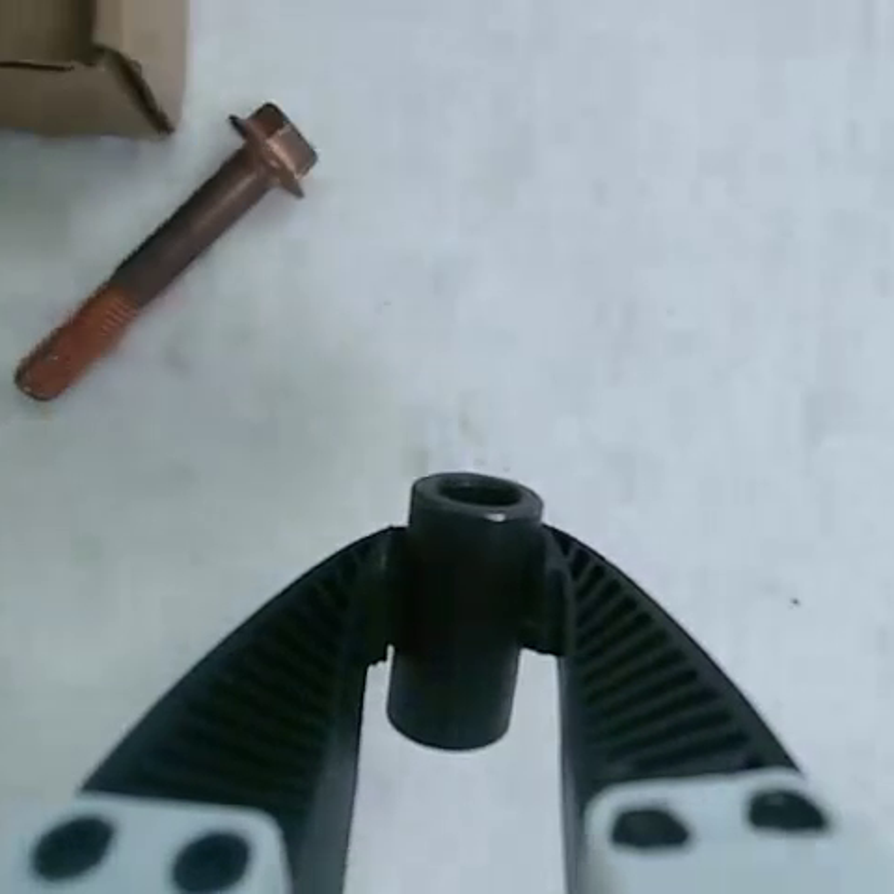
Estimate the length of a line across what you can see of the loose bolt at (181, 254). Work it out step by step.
Actual size ≈ 7.4 cm
Edges: (63, 392), (294, 124)
Size in pixels = √((294 − 63)² + (392 − 124)²) = 354 px
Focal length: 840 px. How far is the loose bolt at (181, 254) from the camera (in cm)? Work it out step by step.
Depth = focal length × actual size ÷ size in pixels = 840 × 7.4 ÷ 354 = 17.6 cm
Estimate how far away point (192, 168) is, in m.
0.182
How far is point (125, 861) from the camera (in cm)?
7.0
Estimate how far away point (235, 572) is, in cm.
18.0
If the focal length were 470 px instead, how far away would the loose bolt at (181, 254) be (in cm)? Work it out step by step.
Depth = focal length × actual size ÷ size in pixels = 470 × 7.4 ÷ 354 = 9.8 cm
